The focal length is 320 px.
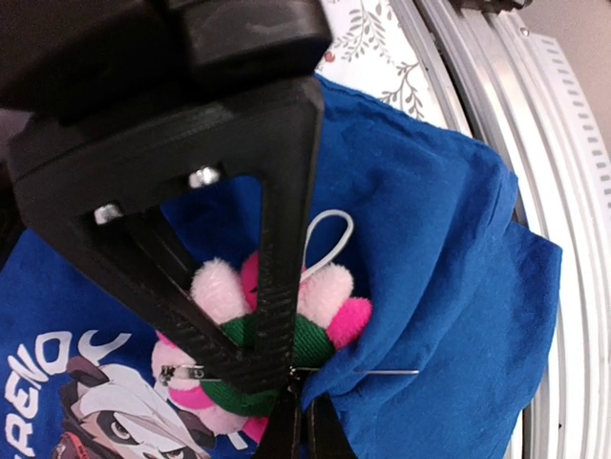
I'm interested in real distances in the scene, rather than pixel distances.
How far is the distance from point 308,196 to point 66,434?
0.19m

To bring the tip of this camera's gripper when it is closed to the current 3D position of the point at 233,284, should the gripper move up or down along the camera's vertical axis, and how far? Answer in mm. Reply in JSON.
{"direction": "up", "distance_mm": 37}

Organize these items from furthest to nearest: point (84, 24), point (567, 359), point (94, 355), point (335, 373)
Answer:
point (567, 359), point (94, 355), point (335, 373), point (84, 24)

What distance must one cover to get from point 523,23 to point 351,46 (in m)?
0.18

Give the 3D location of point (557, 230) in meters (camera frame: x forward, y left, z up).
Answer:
(0.174, -0.171, -0.004)

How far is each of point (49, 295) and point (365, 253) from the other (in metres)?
0.16

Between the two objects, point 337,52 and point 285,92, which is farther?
point 337,52

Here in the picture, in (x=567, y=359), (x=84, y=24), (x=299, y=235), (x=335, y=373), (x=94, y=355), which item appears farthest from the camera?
(x=567, y=359)

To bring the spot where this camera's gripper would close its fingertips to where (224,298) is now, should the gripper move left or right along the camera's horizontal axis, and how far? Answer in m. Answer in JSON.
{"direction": "left", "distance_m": 0.020}

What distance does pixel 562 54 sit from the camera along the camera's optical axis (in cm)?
20.9

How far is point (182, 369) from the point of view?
0.312 ft

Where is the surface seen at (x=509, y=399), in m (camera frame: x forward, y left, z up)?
(0.145, -0.120, -0.101)

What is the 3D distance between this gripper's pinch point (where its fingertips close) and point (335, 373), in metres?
0.01

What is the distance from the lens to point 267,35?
0.04 m

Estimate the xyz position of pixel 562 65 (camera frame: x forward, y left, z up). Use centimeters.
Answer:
(20.5, -23.5, 14.4)

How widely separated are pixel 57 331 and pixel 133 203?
0.14m

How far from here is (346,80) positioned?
7.28 inches

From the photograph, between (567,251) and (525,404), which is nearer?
(525,404)

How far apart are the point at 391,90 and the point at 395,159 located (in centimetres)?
6.2

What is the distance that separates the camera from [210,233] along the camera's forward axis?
6.07 inches

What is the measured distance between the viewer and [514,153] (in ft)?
0.60

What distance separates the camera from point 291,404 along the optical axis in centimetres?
7.8

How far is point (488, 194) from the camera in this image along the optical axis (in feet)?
0.47

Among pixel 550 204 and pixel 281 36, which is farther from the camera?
pixel 550 204

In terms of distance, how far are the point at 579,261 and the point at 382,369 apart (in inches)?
6.71

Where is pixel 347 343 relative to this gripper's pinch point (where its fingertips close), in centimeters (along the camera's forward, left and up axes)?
(0.2, -1.3, 1.6)

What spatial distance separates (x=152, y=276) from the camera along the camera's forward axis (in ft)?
0.23
